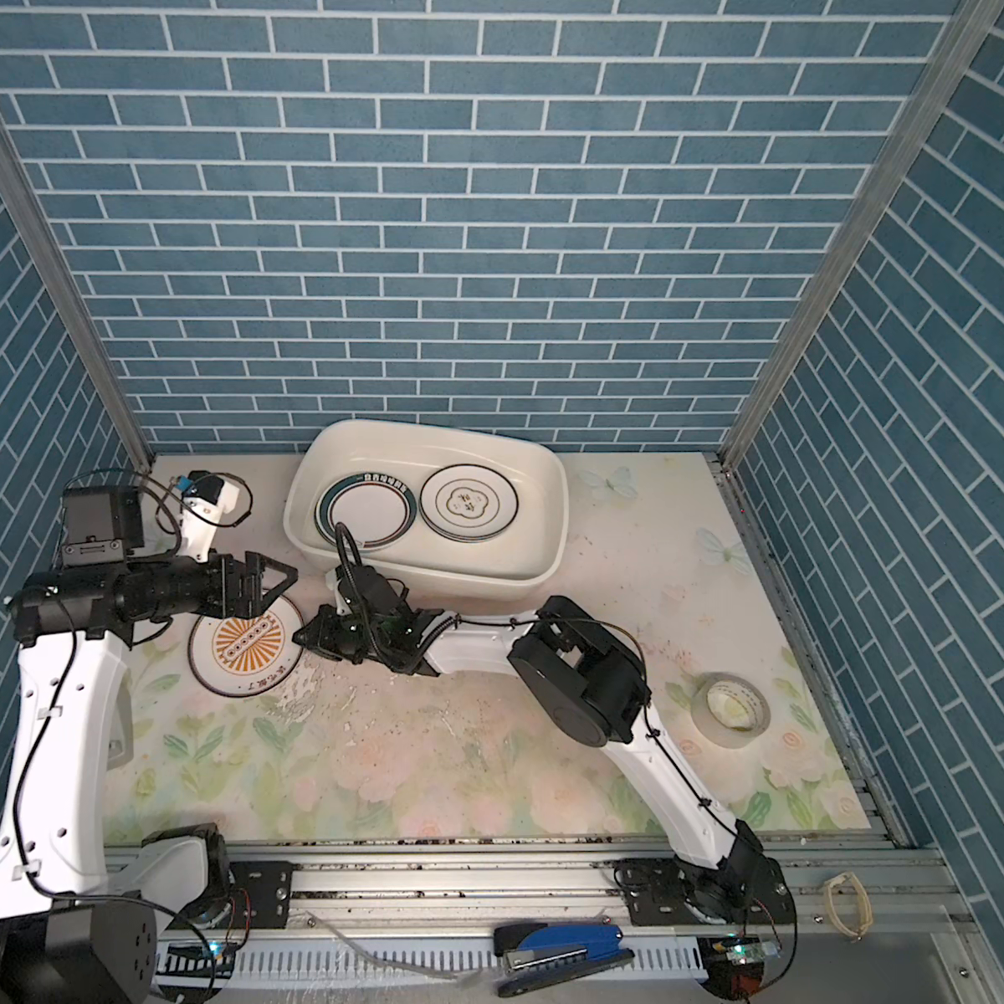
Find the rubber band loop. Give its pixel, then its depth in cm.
(837, 878), 74.5 cm
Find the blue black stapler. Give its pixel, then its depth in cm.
(539, 955), 69.2 cm
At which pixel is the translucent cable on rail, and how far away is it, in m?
(466, 980), 0.697 m
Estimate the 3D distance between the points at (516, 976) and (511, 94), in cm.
105.5
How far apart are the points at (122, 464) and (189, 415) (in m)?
0.168
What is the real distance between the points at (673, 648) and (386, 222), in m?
0.789
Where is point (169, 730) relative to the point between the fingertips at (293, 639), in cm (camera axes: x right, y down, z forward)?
-16.4, 11.6, -7.3
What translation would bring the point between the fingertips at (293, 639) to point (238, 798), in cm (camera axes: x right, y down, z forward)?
-4.8, 18.6, -13.2
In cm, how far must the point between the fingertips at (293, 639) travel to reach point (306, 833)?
27.5
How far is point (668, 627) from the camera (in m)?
1.004
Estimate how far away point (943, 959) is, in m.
0.722
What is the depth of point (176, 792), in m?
0.836
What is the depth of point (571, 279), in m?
0.977
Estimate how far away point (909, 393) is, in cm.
82.3
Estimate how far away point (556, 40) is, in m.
0.739
